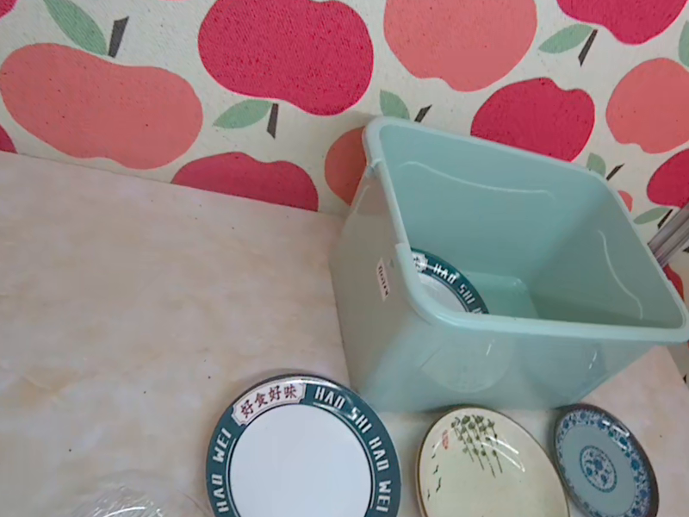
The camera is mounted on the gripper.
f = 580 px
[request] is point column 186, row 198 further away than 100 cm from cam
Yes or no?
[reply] No
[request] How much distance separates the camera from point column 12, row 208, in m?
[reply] 0.628 m
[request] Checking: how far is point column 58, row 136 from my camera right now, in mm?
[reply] 679 mm
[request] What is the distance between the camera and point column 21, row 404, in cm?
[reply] 51.3 cm
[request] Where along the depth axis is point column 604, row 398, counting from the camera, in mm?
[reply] 746 mm
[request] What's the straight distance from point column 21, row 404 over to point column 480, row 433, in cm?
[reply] 43.0 cm
